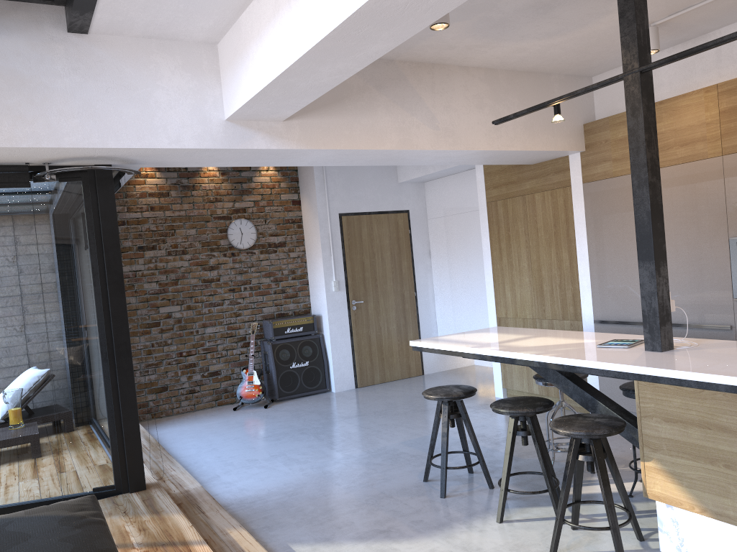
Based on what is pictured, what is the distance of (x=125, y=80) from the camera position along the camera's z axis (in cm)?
352

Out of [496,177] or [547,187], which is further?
[496,177]

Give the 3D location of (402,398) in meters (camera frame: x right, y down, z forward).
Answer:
(0.37, 1.22, 6.92)

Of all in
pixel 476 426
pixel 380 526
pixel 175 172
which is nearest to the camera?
pixel 380 526

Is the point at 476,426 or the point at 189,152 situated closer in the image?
the point at 189,152

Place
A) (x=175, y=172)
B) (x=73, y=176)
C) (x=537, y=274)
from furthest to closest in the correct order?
(x=175, y=172), (x=537, y=274), (x=73, y=176)

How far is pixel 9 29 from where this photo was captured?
10.7ft

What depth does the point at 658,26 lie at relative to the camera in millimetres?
4189

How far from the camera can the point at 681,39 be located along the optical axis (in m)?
4.51

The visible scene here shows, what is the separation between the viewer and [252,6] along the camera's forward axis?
3227mm

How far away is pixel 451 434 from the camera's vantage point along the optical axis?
5.35 meters

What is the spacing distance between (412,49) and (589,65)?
1.63 m

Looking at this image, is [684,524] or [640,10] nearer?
[684,524]

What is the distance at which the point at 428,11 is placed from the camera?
2422 millimetres

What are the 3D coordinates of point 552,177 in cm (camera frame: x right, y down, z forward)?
(162, -96, 561)

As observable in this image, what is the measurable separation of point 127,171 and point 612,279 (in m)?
3.73

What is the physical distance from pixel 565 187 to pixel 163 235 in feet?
14.1

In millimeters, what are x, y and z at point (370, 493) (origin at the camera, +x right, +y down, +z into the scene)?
(12, 1353, 4152)

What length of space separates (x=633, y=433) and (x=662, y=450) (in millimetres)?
568

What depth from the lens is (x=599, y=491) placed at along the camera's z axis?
3.82 meters

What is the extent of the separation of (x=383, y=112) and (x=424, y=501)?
8.36ft

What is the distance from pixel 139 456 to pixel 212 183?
4.08 metres

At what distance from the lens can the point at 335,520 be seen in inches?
148
